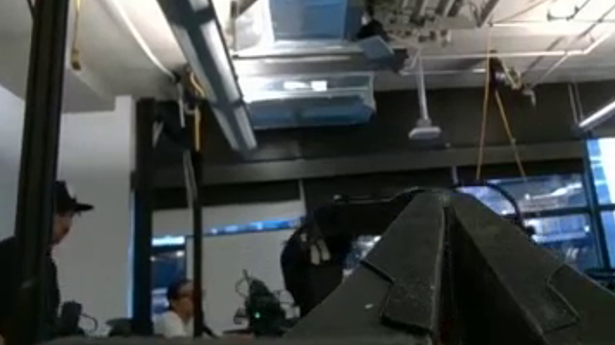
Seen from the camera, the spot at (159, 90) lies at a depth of 448.4 cm.
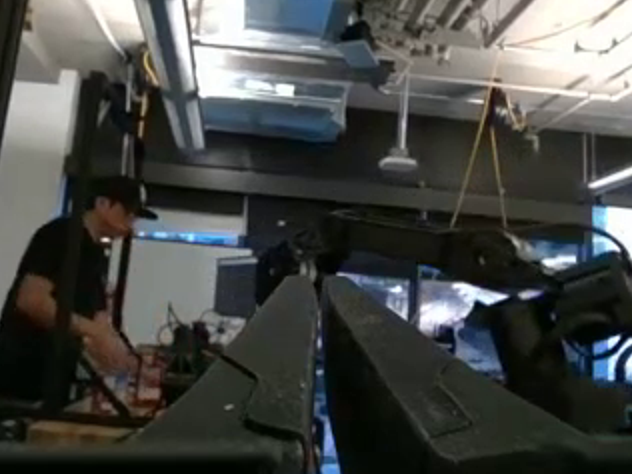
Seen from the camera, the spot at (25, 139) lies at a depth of 409.8 cm.
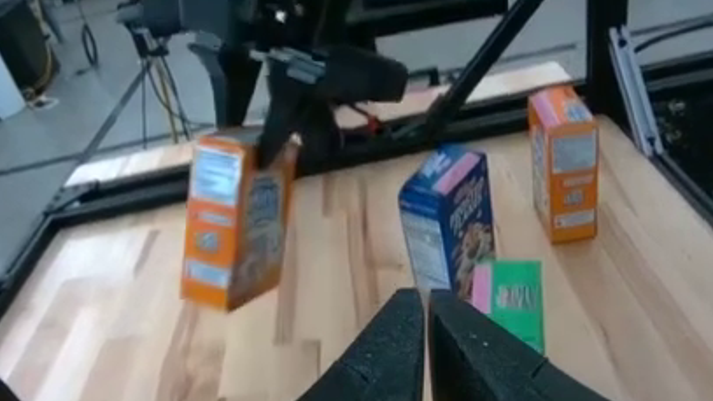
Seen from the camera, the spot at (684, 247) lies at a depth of 48.9 cm.
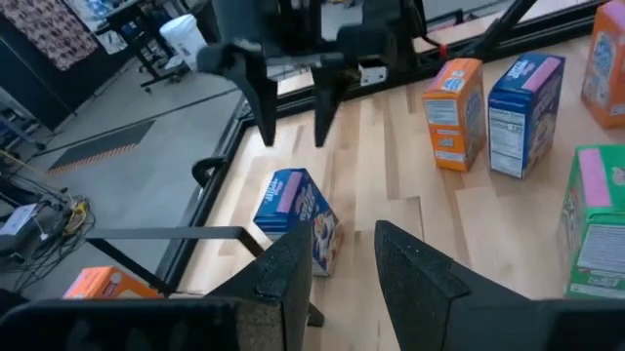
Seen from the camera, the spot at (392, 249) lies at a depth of 8.5 cm.
